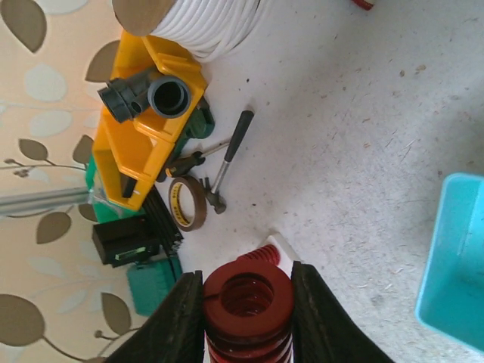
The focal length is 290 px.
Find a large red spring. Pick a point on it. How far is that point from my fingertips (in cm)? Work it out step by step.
Where the fingertips would meet: pixel (242, 281), depth ≈ 9.6 cm
Large red spring: pixel (247, 293), depth ≈ 9.8 cm
Ahead = object depth - fingertip depth = 9.8 - 9.6 = 0.2 cm
Right of the fingertips ≈ 0.2 cm
Down from the fingertips ≈ 0.5 cm
Distance = √(ahead² + right² + down²) = √(0.2² + 0.2² + 0.5²) = 0.6 cm
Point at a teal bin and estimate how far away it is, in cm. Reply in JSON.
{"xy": [449, 308], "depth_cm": 21.3}
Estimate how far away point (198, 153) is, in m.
0.47
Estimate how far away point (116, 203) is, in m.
0.63
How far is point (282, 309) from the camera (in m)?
0.08
